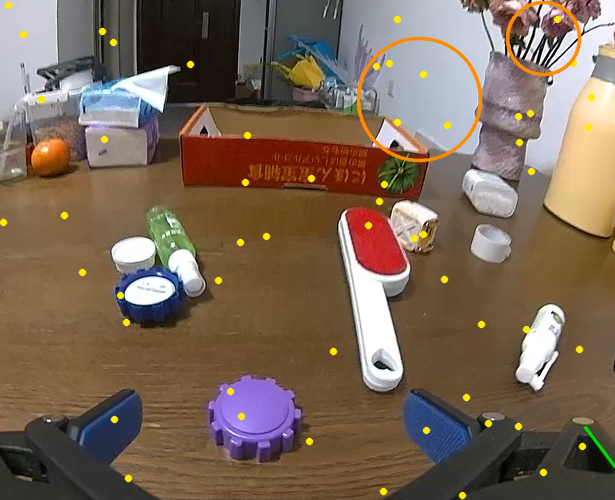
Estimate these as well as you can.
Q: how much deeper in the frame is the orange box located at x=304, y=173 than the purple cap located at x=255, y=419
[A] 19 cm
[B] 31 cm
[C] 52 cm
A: [B]
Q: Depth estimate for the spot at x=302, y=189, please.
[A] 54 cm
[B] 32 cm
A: [A]
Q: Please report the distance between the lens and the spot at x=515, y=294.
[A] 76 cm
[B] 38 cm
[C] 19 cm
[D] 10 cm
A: [B]
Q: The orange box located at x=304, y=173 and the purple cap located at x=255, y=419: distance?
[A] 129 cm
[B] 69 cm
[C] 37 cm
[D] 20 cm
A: [C]
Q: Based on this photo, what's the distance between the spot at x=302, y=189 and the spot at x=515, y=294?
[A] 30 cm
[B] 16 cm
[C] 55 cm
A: [A]
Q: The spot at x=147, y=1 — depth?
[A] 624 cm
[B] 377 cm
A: [B]
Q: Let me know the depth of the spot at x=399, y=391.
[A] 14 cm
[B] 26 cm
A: [B]
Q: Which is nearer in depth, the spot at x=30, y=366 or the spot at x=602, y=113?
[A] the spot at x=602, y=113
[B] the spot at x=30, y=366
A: [B]
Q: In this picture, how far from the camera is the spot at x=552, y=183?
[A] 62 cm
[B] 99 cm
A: [A]
